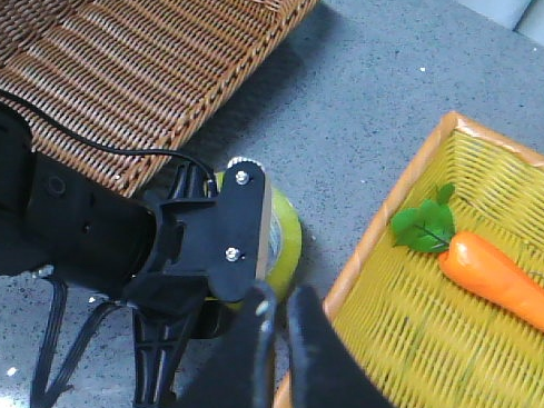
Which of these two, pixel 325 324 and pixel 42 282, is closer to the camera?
pixel 325 324

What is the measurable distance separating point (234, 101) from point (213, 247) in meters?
0.269

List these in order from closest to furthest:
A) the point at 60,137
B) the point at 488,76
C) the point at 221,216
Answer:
the point at 221,216 → the point at 60,137 → the point at 488,76

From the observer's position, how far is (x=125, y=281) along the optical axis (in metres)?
0.289

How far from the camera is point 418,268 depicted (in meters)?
0.447

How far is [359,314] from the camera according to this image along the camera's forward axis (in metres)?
0.398

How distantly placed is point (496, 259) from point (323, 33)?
29.5cm

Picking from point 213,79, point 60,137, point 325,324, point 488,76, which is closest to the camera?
point 325,324

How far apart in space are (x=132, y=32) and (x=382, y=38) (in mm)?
258

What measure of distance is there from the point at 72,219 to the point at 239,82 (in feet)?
0.765

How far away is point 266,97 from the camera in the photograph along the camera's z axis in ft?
1.728

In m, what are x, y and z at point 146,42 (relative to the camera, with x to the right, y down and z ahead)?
(-0.123, -0.158, 0.530)

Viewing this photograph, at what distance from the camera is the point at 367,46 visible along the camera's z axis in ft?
1.857

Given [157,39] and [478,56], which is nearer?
[157,39]

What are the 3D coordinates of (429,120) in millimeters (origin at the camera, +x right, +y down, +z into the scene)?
(154, -81, 527)

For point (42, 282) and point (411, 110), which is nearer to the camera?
point (42, 282)

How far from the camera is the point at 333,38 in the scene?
56.8 centimetres

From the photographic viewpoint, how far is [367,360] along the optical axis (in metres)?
0.411

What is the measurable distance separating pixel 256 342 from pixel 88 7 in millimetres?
538

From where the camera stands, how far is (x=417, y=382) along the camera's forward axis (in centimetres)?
40.6

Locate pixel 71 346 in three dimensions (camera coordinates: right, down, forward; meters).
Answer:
(-0.141, 0.100, 0.393)

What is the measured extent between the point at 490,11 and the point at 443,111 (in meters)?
0.151

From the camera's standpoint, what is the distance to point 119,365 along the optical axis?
0.406 meters
